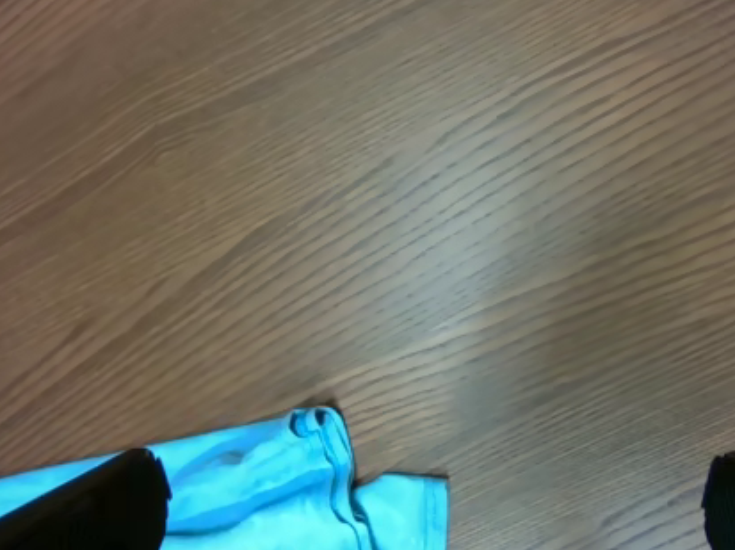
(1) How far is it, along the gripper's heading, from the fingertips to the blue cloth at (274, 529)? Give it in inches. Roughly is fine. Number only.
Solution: 9
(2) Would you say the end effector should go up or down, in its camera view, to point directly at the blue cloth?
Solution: down
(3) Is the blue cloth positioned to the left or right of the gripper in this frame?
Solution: left
